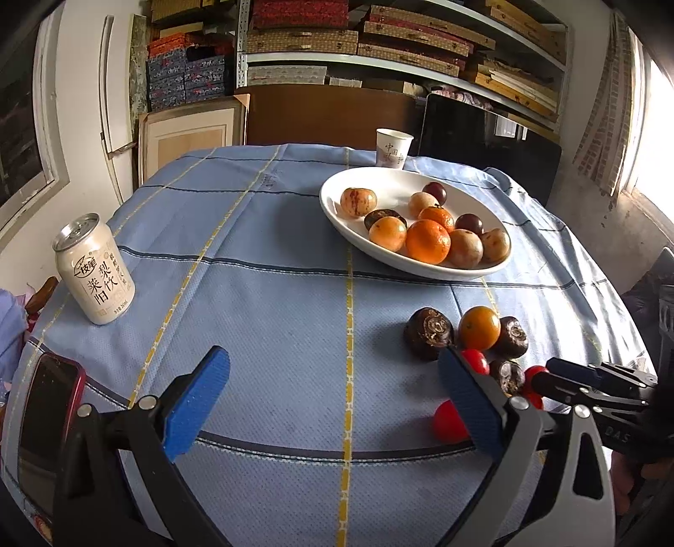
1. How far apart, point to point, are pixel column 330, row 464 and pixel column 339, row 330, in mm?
105 mm.
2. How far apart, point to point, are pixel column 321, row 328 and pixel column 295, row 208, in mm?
195 mm.
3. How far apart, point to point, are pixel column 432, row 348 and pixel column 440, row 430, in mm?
62 mm.
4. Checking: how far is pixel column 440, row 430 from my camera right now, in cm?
13.6 cm.
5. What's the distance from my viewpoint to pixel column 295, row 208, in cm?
34.1 cm.
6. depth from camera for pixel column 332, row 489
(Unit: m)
0.117 m.
